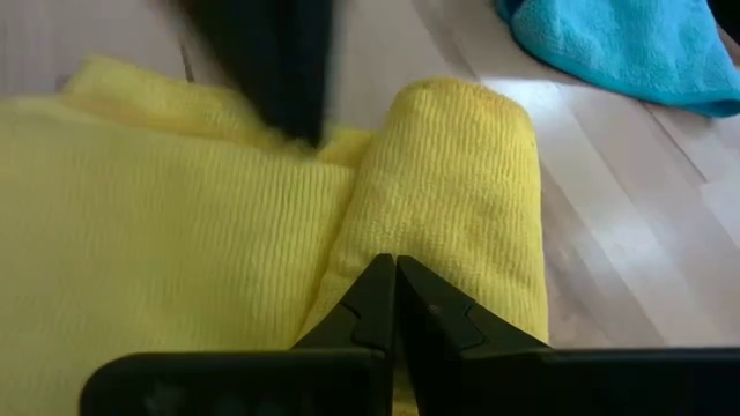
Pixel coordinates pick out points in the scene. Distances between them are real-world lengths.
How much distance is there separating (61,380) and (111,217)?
0.045 metres

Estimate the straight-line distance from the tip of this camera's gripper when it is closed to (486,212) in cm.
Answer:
3.0

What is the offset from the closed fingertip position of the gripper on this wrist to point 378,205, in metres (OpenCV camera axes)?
(-0.007, -0.019, 0.003)

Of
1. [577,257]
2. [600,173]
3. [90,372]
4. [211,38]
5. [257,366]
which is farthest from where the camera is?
[600,173]

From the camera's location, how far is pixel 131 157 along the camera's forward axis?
0.122m

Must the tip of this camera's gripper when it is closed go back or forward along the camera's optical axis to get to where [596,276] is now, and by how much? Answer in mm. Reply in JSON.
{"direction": "forward", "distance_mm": 42}

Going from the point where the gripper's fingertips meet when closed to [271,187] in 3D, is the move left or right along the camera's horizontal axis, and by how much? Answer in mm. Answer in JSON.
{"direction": "left", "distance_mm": 43}

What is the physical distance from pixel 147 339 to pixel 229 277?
2.7 cm

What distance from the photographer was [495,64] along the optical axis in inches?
7.75

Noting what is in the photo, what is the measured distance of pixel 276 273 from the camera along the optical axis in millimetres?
113

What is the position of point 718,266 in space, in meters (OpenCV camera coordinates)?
(0.158, 0.027, 0.168)

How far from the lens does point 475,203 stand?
4.42 inches

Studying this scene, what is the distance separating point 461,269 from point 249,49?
0.075 metres

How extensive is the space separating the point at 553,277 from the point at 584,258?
0.020m

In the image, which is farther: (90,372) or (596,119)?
(596,119)

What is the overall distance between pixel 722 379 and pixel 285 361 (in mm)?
41

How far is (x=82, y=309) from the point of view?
0.340 feet

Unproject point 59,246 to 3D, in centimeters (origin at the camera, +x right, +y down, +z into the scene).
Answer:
(-9.0, 1.2, 10.8)

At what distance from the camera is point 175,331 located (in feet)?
0.346

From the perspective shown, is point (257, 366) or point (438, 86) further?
point (438, 86)

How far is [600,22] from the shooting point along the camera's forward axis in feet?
0.702

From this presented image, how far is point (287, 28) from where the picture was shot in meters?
0.063

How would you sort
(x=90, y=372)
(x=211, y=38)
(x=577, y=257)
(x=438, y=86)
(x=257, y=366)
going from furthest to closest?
(x=577, y=257), (x=438, y=86), (x=90, y=372), (x=211, y=38), (x=257, y=366)

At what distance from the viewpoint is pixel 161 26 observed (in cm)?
16.0

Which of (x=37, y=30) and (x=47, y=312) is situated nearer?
(x=47, y=312)

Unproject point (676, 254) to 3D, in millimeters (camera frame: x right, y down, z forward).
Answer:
(138, 21, 166)

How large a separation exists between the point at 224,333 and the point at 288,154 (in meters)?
0.061
